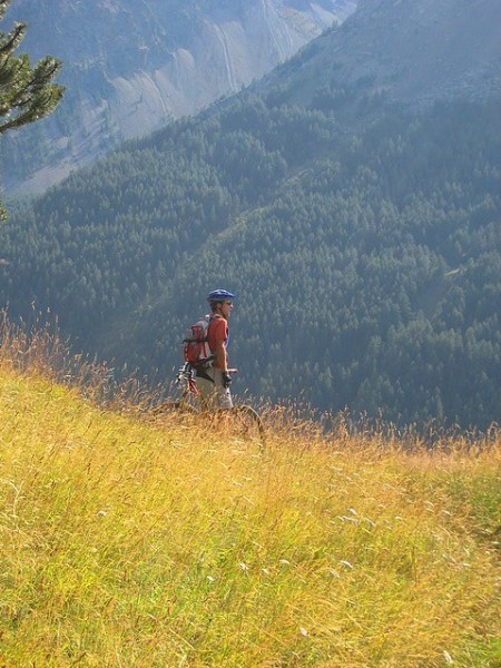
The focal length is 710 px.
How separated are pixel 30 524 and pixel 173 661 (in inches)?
47.8

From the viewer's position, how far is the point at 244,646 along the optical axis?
140 inches

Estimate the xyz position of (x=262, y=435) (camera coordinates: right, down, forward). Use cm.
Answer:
(13, 117, 815)

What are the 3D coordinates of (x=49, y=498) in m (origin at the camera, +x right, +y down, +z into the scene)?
(-1.23, 1.00, 4.33)

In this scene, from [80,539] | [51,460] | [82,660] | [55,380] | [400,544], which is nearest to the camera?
[82,660]

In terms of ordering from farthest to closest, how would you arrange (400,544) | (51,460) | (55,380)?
(55,380), (400,544), (51,460)

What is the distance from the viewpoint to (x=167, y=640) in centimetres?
341

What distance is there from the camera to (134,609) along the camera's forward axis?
11.8 feet

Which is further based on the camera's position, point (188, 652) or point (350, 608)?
point (350, 608)

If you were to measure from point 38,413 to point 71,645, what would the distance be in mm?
3593

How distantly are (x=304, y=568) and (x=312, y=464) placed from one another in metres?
2.84

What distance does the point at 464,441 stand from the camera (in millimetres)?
9812

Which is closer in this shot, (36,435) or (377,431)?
(36,435)

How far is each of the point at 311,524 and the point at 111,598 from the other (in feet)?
7.23

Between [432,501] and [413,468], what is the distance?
1213 mm

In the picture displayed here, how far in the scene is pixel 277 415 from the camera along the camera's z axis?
948cm

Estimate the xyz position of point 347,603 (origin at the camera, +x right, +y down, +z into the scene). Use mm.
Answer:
(606, 1680, 4406)

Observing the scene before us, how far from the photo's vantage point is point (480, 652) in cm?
445

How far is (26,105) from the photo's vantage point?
927cm

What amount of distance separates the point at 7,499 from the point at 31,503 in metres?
0.14

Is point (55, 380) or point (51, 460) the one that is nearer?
point (51, 460)

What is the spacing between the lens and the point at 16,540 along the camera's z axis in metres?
3.74

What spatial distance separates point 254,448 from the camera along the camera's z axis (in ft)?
24.6
